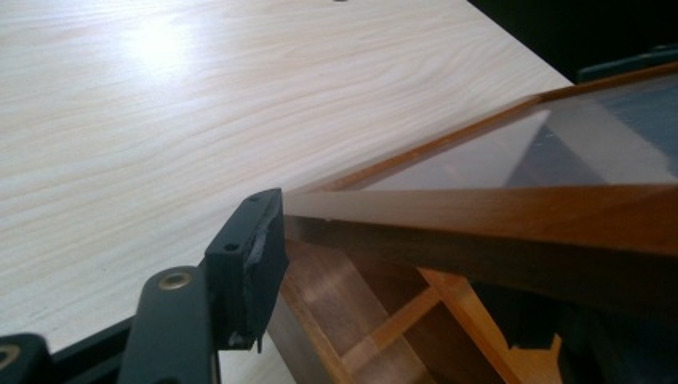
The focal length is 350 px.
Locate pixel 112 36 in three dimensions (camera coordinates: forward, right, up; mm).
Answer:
(264, -174, 120)

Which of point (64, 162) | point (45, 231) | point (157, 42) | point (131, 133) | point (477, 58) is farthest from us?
point (477, 58)

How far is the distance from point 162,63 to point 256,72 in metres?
0.071

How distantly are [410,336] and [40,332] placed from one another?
17.4 cm

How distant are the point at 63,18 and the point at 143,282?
0.224 metres

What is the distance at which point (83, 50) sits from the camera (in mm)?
247

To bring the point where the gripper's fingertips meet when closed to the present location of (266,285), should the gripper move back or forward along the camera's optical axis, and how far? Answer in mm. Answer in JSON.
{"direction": "back", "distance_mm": 34}

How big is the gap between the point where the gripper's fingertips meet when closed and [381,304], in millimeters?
108

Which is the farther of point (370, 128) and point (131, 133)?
point (370, 128)

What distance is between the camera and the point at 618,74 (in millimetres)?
254

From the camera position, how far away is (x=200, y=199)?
0.209 meters

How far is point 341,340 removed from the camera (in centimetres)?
18.5

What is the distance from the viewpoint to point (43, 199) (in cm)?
18.2

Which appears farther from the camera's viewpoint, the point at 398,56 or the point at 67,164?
the point at 398,56

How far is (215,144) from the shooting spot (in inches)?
9.28

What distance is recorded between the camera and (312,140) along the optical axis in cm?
26.7

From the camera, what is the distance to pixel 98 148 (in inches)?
8.17

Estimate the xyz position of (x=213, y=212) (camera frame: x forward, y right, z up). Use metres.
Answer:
(0.207, -0.075, -0.012)

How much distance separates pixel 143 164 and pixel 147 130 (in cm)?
2.8

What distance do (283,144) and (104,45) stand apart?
153mm

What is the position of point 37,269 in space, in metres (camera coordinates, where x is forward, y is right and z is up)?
(0.163, -0.142, -0.036)

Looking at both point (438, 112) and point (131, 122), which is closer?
point (131, 122)

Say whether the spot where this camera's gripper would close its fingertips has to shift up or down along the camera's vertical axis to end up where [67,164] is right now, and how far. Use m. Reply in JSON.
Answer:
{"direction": "up", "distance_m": 0.024}

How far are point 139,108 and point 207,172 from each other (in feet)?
0.224

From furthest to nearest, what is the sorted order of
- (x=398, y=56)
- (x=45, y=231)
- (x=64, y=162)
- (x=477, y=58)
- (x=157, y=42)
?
(x=477, y=58)
(x=398, y=56)
(x=157, y=42)
(x=64, y=162)
(x=45, y=231)

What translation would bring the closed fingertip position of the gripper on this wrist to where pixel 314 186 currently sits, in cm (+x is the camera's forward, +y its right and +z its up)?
(12.6, -2.7, 1.2)

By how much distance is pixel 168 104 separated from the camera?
243 mm
